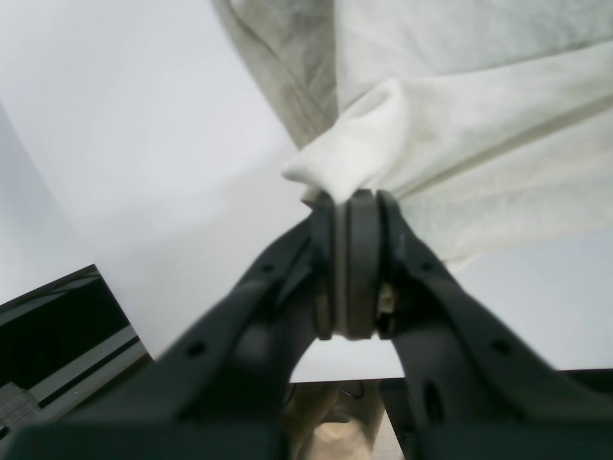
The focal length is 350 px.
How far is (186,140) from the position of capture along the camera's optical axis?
250 millimetres

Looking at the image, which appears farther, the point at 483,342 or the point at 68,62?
the point at 68,62

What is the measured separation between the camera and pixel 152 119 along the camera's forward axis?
0.262 m

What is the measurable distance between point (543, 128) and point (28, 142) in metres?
0.430

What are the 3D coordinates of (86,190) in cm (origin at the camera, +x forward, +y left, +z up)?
(33.9, 19.5, 3.6)

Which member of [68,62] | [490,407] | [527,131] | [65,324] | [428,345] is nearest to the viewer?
[490,407]

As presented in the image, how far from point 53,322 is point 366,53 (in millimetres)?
1223

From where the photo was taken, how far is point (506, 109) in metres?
0.131

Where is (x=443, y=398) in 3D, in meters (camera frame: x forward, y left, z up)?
(0.069, -0.029, -0.035)

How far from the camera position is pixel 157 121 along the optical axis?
0.853 feet

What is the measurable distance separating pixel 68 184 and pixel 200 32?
0.731 ft

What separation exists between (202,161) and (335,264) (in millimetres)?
181

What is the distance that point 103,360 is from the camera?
42.35 inches

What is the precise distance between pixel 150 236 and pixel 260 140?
6.07 inches

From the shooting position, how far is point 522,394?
4.9cm

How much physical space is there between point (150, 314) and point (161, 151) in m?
0.173

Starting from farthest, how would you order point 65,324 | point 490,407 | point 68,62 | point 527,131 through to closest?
point 65,324
point 68,62
point 527,131
point 490,407

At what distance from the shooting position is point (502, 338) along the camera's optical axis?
0.196ft

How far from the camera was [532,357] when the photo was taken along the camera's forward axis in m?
0.056

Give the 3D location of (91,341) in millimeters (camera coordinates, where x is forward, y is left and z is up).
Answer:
(1092, 617, -325)

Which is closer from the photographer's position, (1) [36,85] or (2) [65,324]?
(1) [36,85]

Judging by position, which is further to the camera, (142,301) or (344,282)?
(142,301)

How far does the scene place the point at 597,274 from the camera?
0.458 feet
